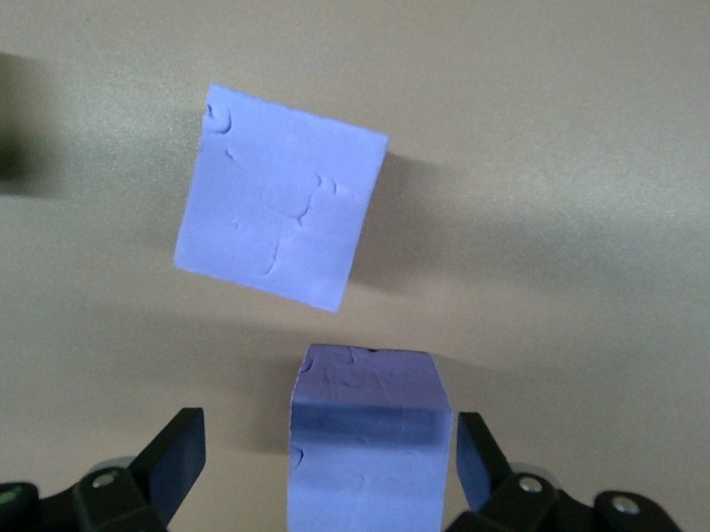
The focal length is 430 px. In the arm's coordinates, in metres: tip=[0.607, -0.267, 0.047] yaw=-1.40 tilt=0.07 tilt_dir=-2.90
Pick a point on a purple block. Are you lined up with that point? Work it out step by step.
Purple block: at (373, 443)
Where the gripper would land: (331, 433)
Gap right in the image ≈ 0.016 m
Gap up in the image ≈ -0.002 m
Image right, in the arm's axes = (cos(yaw), sin(yaw)) = (cos(-1.40), sin(-1.40)) = (0.170, -0.985)
Image up, in the arm's axes = (-sin(yaw), cos(yaw)) = (0.985, 0.170)
Move = gap right × image right + gap up × image up = 0.016 × (0.170, -0.985) + (-0.002) × (0.985, 0.170) = (0.001, -0.016) m
Target = tip + move = (0.607, -0.267) + (0.001, -0.016) = (0.608, -0.283) m
Length of the move = √(0.001² + (-0.016)²) = 0.016 m
Lined up (within 0.02 m)? 0.016 < 0.02, so yes
